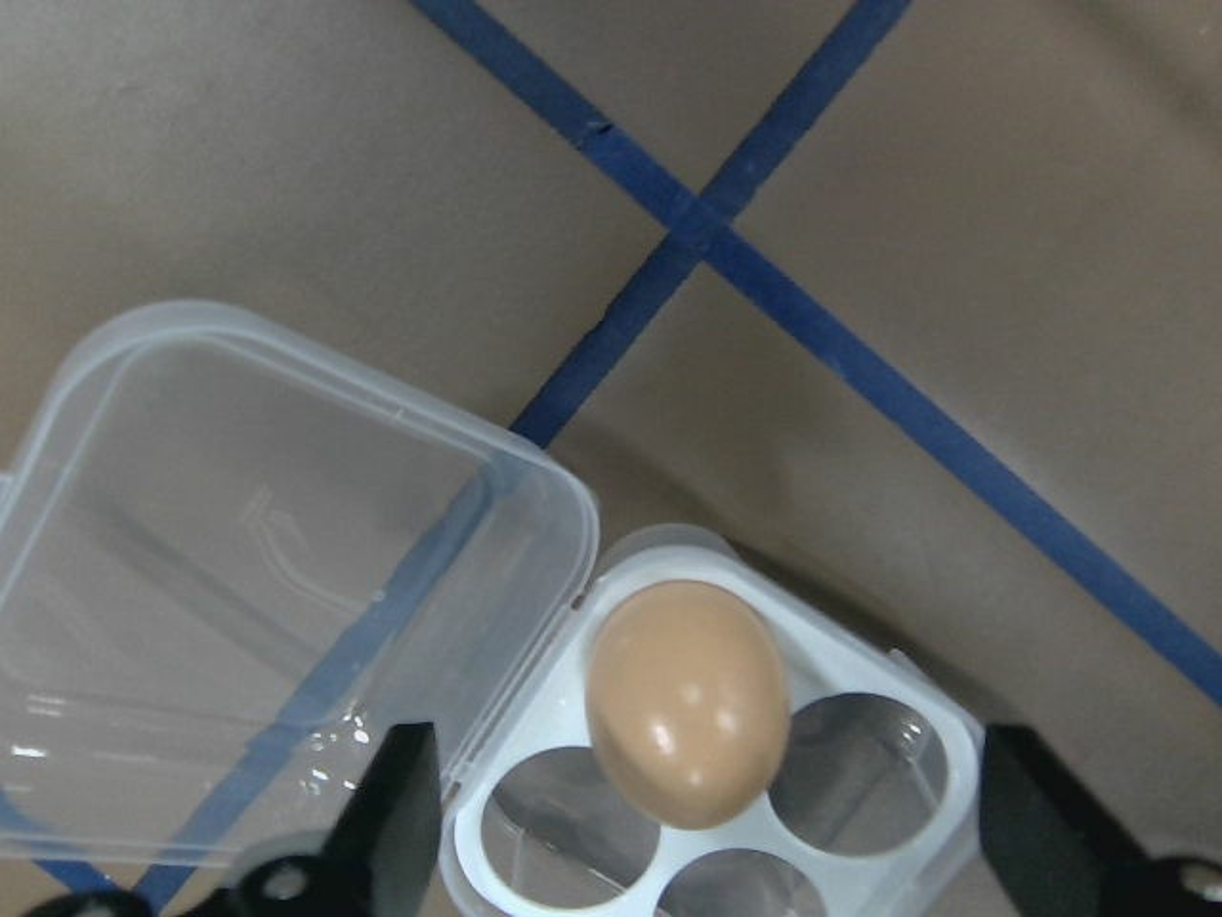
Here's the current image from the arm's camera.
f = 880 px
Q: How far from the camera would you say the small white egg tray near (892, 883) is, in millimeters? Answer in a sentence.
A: In camera coordinates, the small white egg tray near (892, 883) has a depth of 206 mm.
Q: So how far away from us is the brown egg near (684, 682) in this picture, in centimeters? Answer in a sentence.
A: From the viewpoint of this photo, the brown egg near (684, 682) is 17.3 cm away.
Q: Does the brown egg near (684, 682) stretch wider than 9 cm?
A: Nope.
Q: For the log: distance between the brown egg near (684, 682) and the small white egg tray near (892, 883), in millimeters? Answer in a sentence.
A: The distance separating the brown egg near (684, 682) and the small white egg tray near (892, 883) is roughly 82 mm.
